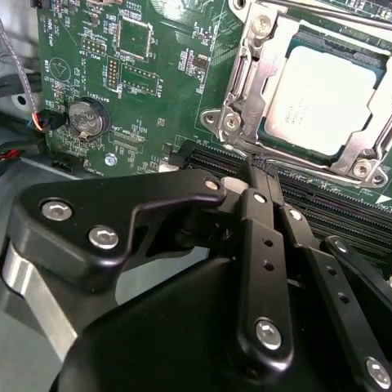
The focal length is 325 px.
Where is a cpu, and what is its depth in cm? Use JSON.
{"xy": [319, 98], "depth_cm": 14.5}
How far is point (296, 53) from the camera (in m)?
0.137
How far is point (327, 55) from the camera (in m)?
0.135
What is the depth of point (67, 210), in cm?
7.6
